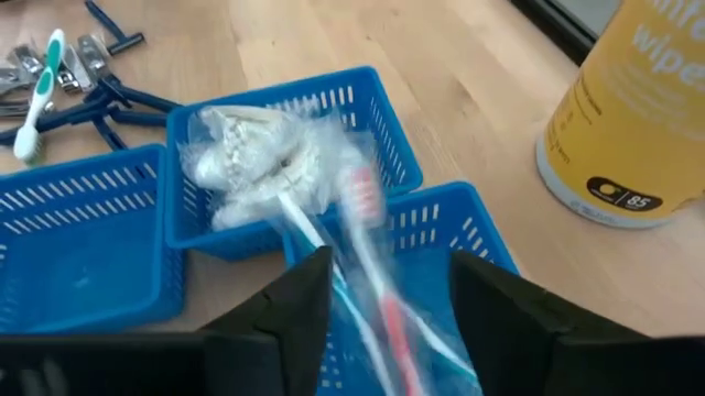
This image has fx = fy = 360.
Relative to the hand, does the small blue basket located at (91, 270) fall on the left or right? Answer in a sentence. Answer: With the gripper as reference, the small blue basket located at (91, 270) sits to the left.
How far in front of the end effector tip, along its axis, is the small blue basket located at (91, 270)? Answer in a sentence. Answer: To be level with the small blue basket located at (91, 270), the gripper must still advance 116 millimetres.
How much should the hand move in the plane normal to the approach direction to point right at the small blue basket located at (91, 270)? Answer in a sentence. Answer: The sideways and vertical offset from the gripper's axis to the small blue basket located at (91, 270) is 195 millimetres left and 78 millimetres down.
